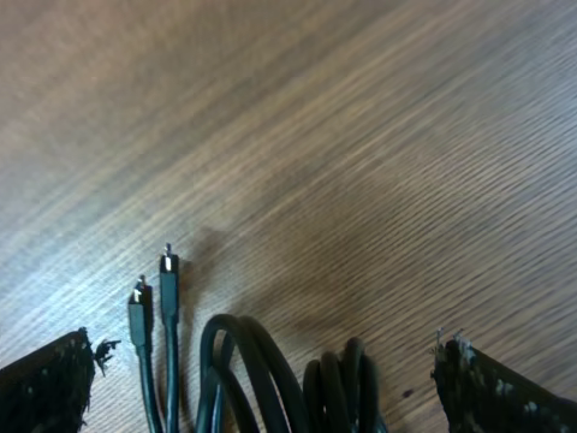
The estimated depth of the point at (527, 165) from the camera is 17.0cm.
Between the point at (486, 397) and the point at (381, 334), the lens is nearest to the point at (486, 397).
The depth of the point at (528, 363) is 16.9cm.
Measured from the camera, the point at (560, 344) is 16.8cm away.
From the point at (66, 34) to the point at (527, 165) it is 21.8cm.
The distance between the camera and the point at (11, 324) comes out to 18.1cm.
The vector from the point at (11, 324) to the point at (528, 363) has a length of 23.7cm.
